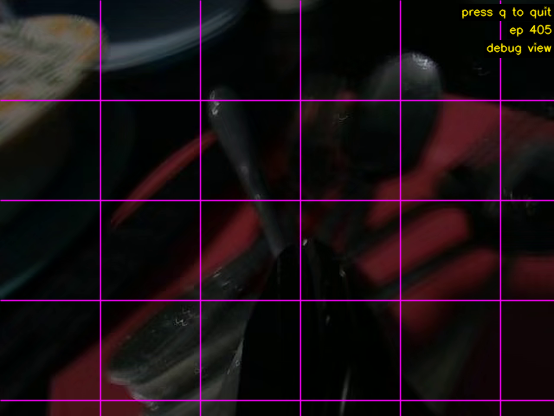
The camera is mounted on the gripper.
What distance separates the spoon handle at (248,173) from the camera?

Looks like 11.6 centimetres.

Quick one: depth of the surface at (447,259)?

12.9 centimetres.

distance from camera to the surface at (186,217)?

14.3 centimetres from the camera.

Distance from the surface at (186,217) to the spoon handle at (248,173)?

That's roughly 4.1 centimetres.

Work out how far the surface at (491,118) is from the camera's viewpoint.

It's about 16.2 centimetres away.

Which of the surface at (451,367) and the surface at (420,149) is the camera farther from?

The surface at (420,149) is further away.

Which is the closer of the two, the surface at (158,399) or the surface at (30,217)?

The nearer one is the surface at (158,399).

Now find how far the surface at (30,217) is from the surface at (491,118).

That's roughly 21.6 centimetres.

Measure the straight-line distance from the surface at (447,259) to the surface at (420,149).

About 5.8 centimetres.

